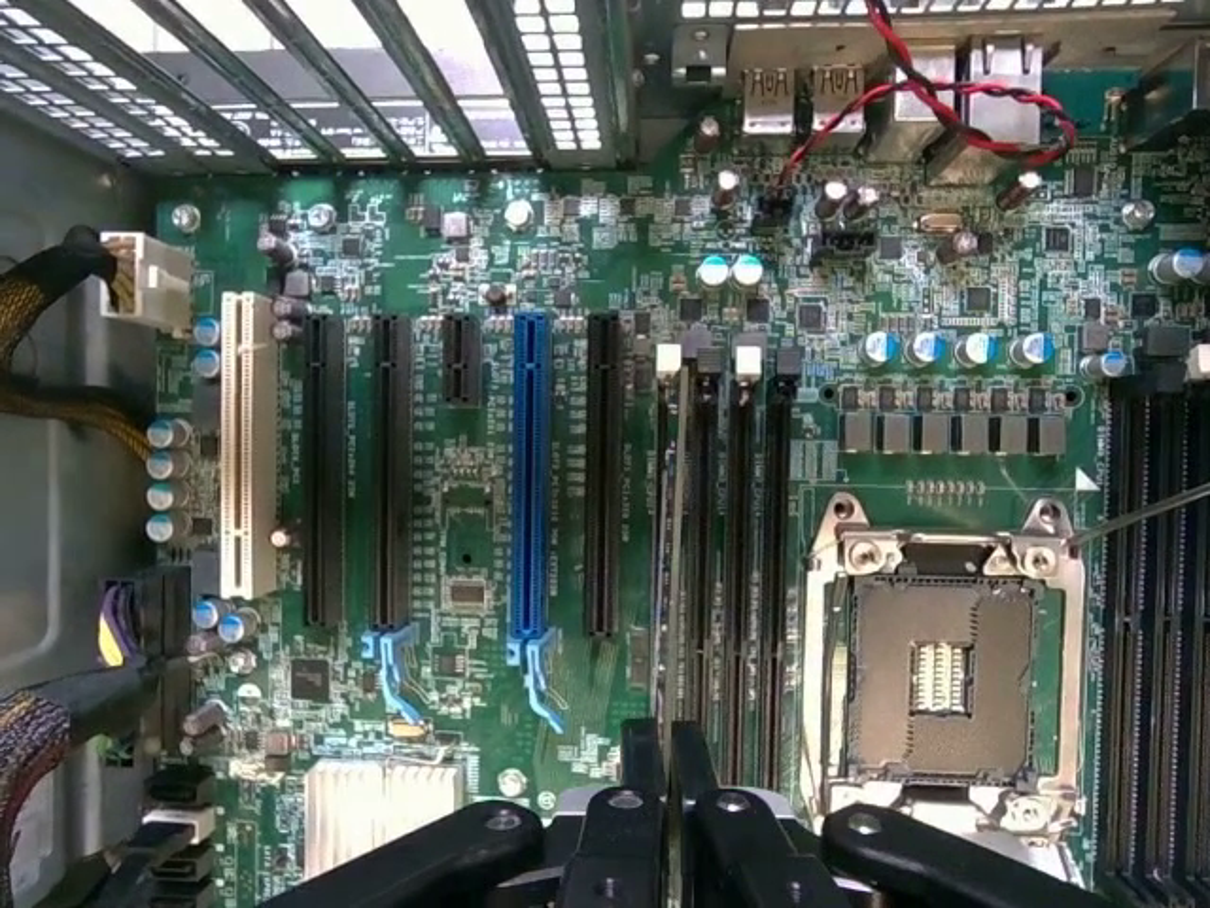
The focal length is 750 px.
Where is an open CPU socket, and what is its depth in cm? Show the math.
Pixel: (938, 670)
Opposite edges: (802, 682), (1082, 689)
Size in the image = √((1082 - 802)² + (689 - 682)²) = 280 px
True size ≈ 7.8 cm
Depth = focal length × true size / size in the image = 750 × 7.8 / 280 = 20.9 cm
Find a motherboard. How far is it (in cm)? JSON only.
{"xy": [462, 625], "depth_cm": 22.0}
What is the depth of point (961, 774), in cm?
20.8
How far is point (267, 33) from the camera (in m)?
0.147
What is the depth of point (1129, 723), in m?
0.203
